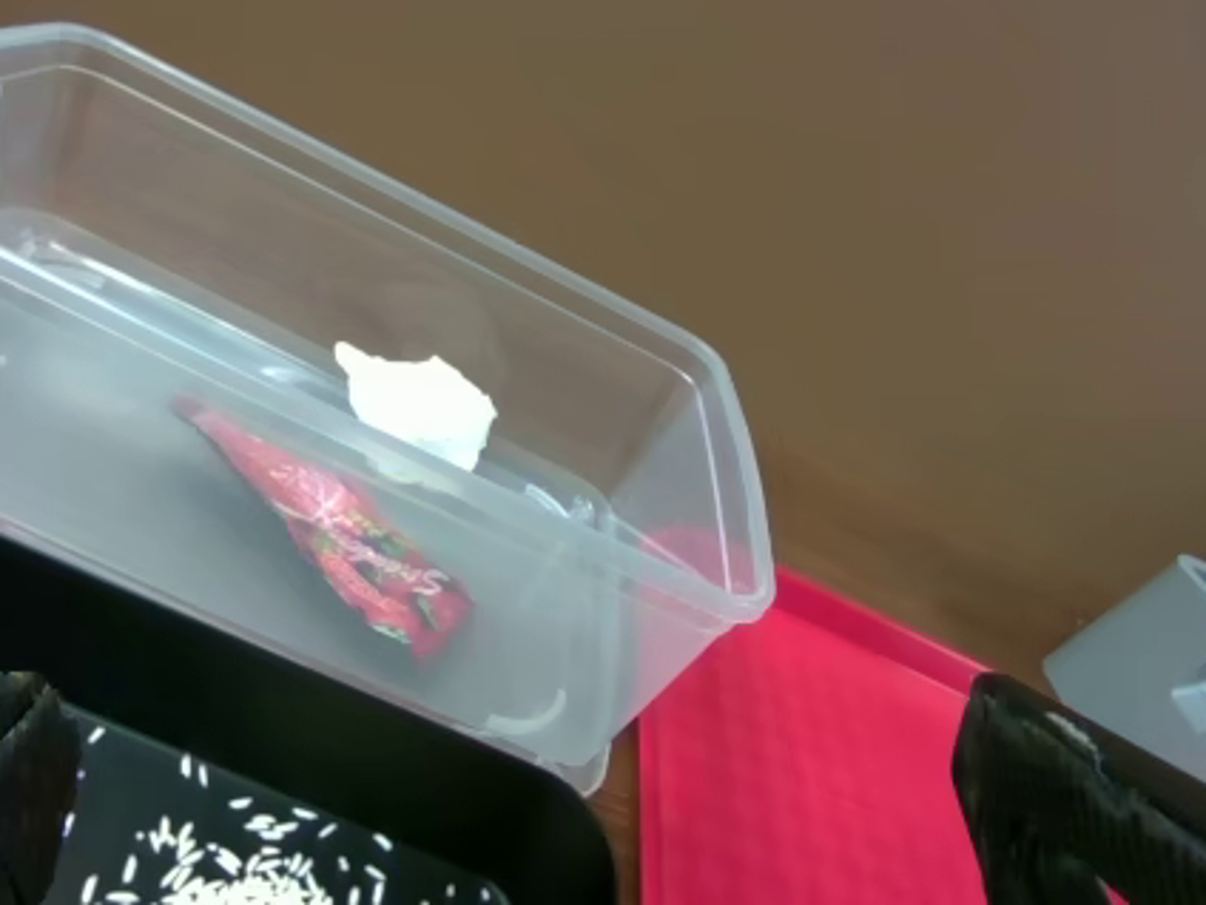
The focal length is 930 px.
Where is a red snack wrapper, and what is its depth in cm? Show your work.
Pixel: (391, 587)
Endpoints: (213, 410), (448, 638)
Size in the image = √((448 - 213)² + (638 - 410)²) = 327 px
Physical size ≈ 9.9 cm
Distance = focal length · physical size / size in the image = 930 · 9.9 / 327 = 28.2 cm
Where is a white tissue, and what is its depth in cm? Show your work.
Pixel: (416, 402)
Endpoints: (336, 360), (488, 430)
Size in the image = √((488 - 336)² + (430 - 360)²) = 167 px
Physical size ≈ 6.9 cm
Distance = focal length · physical size / size in the image = 930 · 6.9 / 167 = 38.4 cm
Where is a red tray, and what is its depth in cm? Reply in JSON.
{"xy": [803, 729], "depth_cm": 39.5}
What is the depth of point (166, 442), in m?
0.262
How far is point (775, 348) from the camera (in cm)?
63.2
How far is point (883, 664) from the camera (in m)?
0.466
